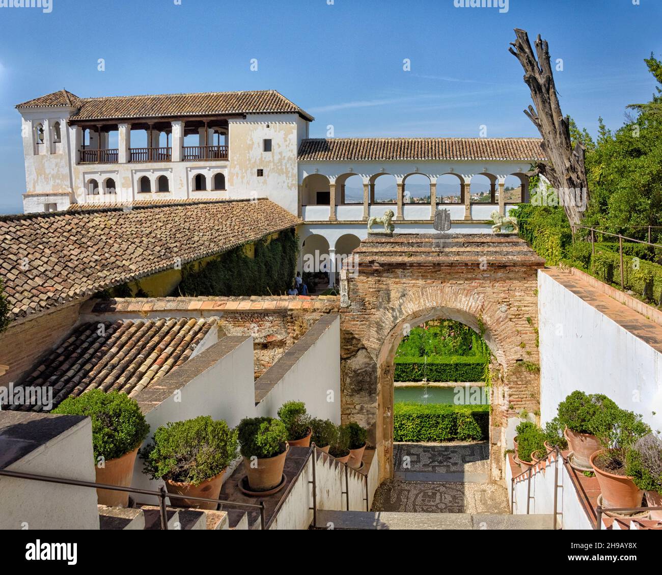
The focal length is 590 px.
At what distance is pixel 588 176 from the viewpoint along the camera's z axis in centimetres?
1670

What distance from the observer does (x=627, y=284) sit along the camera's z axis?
795 centimetres

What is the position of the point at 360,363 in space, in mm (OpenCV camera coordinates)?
(576, 1493, 11672)

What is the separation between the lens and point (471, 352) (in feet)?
75.4

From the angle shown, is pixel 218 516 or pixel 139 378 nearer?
pixel 218 516

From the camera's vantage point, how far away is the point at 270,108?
2877 centimetres

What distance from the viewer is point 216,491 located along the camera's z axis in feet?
16.2

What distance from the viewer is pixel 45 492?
286 centimetres

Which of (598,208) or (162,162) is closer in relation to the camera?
(598,208)

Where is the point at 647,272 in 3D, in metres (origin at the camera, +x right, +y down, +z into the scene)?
(3.88, -0.18, 7.28)

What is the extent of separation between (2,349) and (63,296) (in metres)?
1.20

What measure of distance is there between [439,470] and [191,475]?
10.4 m

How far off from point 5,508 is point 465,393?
60.7 feet

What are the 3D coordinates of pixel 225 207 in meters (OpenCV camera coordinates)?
(-3.65, -2.76, 20.52)

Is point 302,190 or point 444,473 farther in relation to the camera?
point 302,190

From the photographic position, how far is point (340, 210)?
98.0 ft

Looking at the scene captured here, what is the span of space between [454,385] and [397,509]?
9.38m

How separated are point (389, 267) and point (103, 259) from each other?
522 centimetres

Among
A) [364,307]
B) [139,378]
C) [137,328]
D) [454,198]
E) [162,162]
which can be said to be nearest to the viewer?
[139,378]

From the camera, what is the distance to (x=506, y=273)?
11.1 m

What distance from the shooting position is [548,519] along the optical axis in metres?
7.26

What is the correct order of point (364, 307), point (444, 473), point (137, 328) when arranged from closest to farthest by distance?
1. point (137, 328)
2. point (364, 307)
3. point (444, 473)

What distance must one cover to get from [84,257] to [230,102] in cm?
2067
